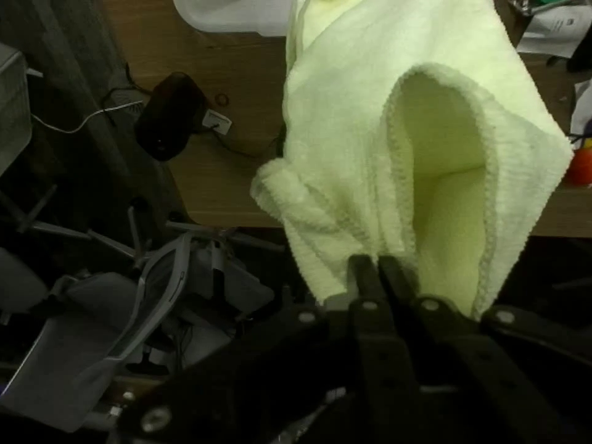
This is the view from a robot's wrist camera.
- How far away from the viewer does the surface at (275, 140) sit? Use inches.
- 42.2 in
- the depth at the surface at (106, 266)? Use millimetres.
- 2832 mm
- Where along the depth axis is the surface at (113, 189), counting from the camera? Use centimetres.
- 240.2 cm
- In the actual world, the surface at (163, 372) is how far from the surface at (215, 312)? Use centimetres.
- 99.4 cm
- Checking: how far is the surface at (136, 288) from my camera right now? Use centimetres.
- 212.8 cm
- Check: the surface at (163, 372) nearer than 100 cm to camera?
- no
